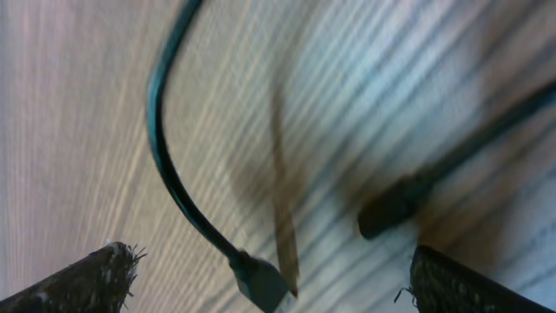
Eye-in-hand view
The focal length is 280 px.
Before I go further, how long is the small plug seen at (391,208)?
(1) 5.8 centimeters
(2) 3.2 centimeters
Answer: 2
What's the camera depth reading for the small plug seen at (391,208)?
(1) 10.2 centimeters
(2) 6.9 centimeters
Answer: 1
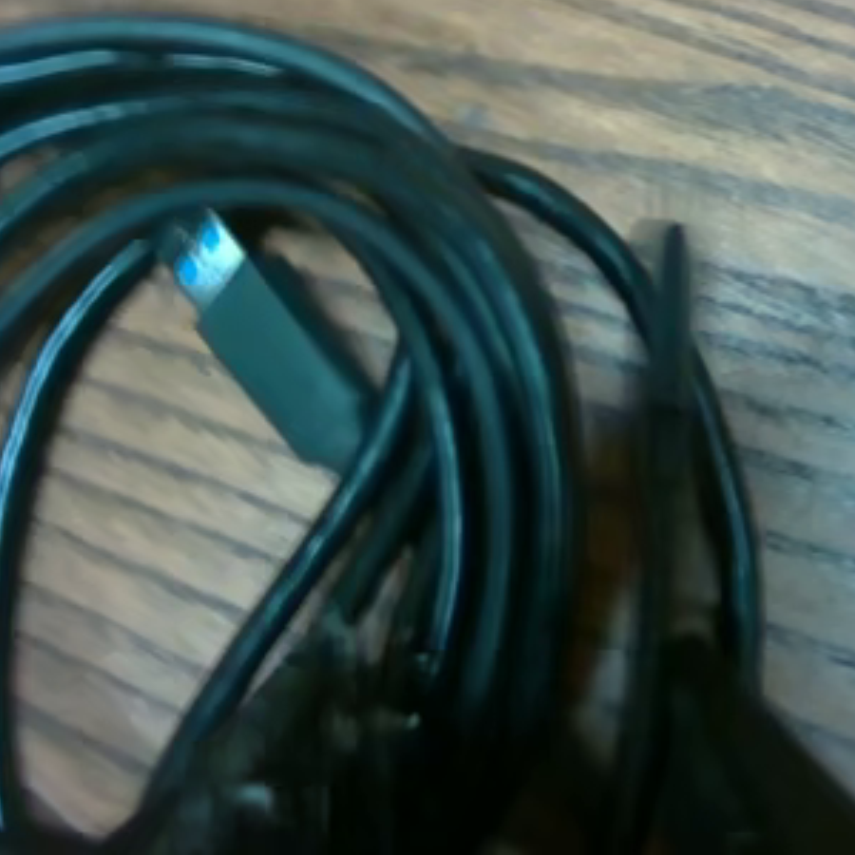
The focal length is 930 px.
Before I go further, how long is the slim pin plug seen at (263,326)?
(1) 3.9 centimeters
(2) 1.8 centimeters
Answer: 1
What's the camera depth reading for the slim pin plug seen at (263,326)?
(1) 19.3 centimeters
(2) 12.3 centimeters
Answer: 2
